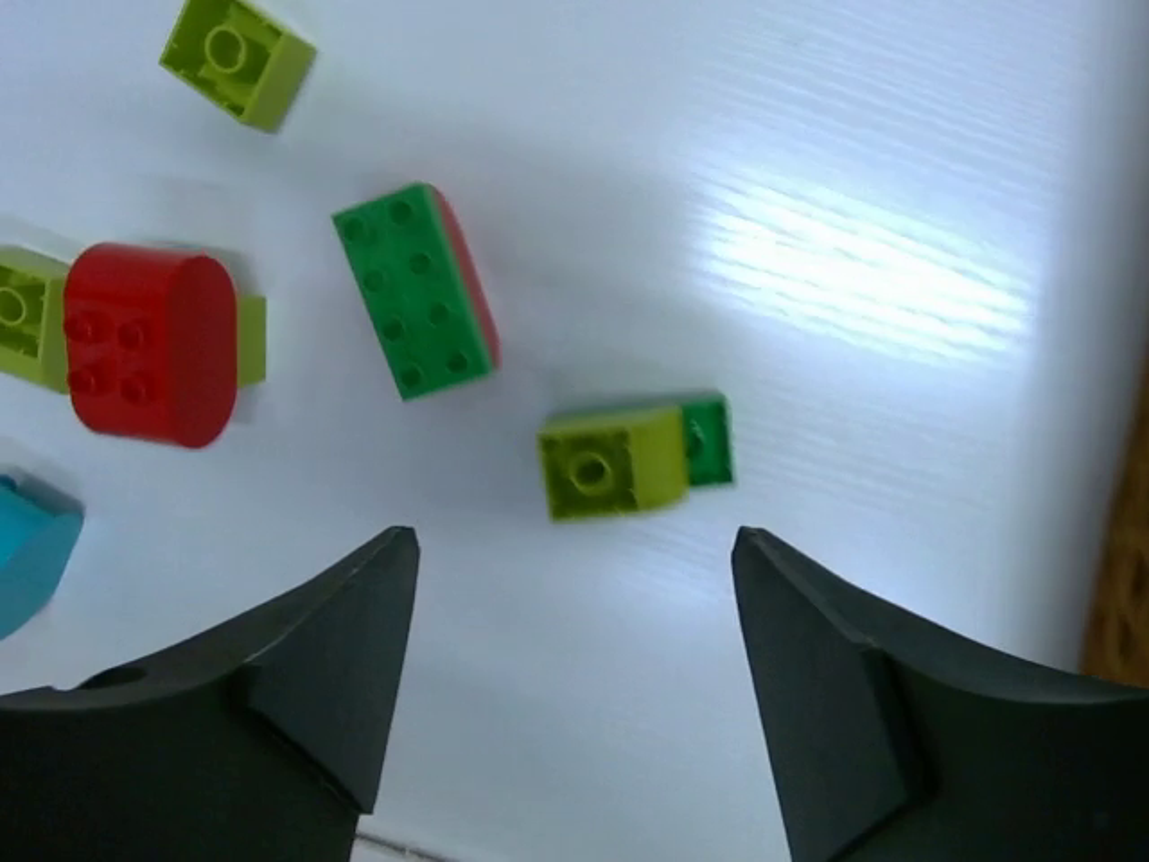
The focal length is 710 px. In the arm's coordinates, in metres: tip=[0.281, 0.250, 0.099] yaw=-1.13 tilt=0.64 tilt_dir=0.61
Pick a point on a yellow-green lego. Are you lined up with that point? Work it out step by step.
Yellow-green lego: at (607, 462)
Where the gripper would land, going straight down: (609, 451)
Offset right in the image ≈ 0.000 m
Offset up in the image ≈ -0.003 m
Image right, in the arm's axes = (cos(yaw), sin(yaw)) = (cos(-1.13), sin(-1.13)) = (0.427, -0.904)
Image up, in the arm's axes = (-sin(yaw), cos(yaw)) = (0.904, 0.427)
Move = offset right × image right + offset up × image up = 0.000 × (0.427, -0.904) + (-0.003) × (0.904, 0.427) = (-0.003, -0.001) m
Target = tip + move = (0.281, 0.250) + (-0.003, -0.001) = (0.278, 0.249) m
Length of the move = √((-0.003)² + (-0.001)²) = 0.003 m
Lined up (within 0.02 m)? 0.003 < 0.02, so yes
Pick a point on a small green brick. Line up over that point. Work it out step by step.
Small green brick: at (704, 417)
Where the gripper would land, going straight down: (609, 451)
Offset right in the image ≈ 0.031 m
Offset up in the image ≈ 0.007 m
Image right, in the arm's axes = (cos(yaw), sin(yaw)) = (cos(-1.13), sin(-1.13)) = (0.427, -0.904)
Image up, in the arm's axes = (-sin(yaw), cos(yaw)) = (0.904, 0.427)
Move = offset right × image right + offset up × image up = 0.031 × (0.427, -0.904) + 0.007 × (0.904, 0.427) = (0.020, -0.025) m
Target = tip + move = (0.281, 0.250) + (0.020, -0.025) = (0.301, 0.225) m
Length of the move = √(0.020² + (-0.025)²) = 0.032 m
Lined up to begin with (within 0.02 m)? 0.032 ≥ 0.02, so no
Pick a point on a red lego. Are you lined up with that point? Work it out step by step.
Red lego: at (149, 313)
Where the gripper would land, going straight down: (609, 451)
Offset right in the image ≈ -0.132 m
Offset up in the image ≈ 0.046 m
Image right, in the arm's axes = (cos(yaw), sin(yaw)) = (cos(-1.13), sin(-1.13)) = (0.427, -0.904)
Image up, in the arm's axes = (-sin(yaw), cos(yaw)) = (0.904, 0.427)
Move = offset right × image right + offset up × image up = -0.132 × (0.427, -0.904) + 0.046 × (0.904, 0.427) = (-0.015, 0.139) m
Target = tip + move = (0.281, 0.250) + (-0.015, 0.139) = (0.266, 0.389) m
Length of the move = √((-0.015)² + 0.139²) = 0.140 m
Lined up (within 0.02 m)? 0.140 ≥ 0.02, so no
